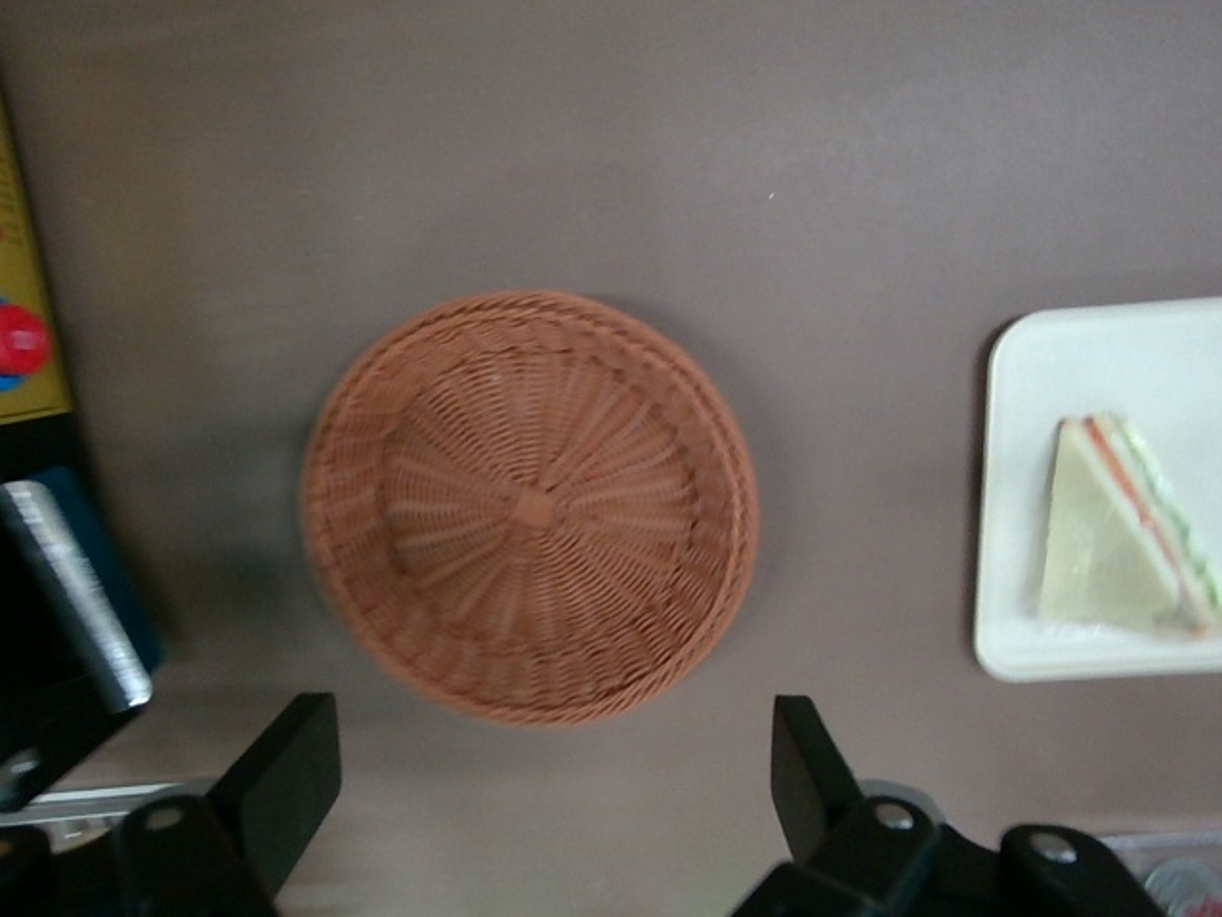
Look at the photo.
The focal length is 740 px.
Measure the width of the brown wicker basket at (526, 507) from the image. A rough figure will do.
29 centimetres

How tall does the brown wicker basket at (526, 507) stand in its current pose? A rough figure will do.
6 centimetres

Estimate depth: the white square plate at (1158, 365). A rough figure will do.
49 centimetres

